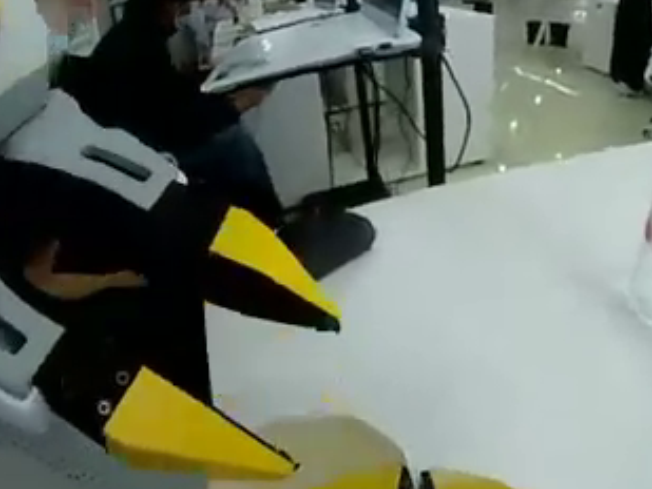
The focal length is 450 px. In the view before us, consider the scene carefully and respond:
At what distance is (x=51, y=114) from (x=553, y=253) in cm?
36.7

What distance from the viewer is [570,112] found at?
8.340ft

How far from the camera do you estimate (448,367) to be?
0.898ft

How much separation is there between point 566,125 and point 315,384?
8.822 ft

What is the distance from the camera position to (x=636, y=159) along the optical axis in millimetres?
462

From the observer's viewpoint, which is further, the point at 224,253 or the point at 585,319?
the point at 585,319

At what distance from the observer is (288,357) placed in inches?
12.15

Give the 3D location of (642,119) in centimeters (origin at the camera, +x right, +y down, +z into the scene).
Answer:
(205.6, -90.1, 235.2)

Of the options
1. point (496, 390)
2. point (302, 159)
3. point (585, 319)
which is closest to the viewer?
point (496, 390)

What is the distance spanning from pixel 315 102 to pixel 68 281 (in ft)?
5.574

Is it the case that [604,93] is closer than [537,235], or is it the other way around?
[537,235]

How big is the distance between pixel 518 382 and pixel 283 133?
1.625m

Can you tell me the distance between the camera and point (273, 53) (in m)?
0.559

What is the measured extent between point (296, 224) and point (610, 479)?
32.0cm

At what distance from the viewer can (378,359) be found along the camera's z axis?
29.2 centimetres

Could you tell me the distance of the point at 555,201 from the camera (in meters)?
0.410

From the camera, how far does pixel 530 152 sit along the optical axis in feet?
6.997

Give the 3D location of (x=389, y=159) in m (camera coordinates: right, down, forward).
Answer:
(0.288, -0.402, 2.052)

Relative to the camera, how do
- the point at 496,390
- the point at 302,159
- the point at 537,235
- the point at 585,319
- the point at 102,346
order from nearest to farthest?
the point at 102,346, the point at 496,390, the point at 585,319, the point at 537,235, the point at 302,159

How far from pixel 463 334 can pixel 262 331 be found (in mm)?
149

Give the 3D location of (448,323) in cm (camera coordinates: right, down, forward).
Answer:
(8.6, 5.6, 30.5)

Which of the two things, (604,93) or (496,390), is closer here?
(496,390)

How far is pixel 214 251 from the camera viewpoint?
0.128 meters
